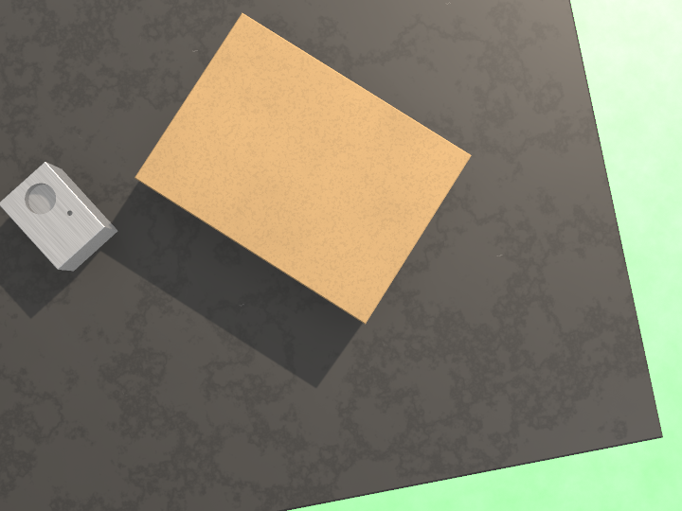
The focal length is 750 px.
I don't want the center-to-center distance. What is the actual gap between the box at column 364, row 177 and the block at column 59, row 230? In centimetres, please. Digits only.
4.3
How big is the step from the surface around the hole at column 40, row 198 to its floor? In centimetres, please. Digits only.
0.7
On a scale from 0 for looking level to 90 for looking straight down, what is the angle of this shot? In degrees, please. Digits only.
87
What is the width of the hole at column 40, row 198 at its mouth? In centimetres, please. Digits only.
2.4
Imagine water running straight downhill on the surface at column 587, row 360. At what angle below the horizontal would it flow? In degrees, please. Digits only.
0
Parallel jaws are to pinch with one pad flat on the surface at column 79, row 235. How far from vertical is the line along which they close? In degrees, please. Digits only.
0
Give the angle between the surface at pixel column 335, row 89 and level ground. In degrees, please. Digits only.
0
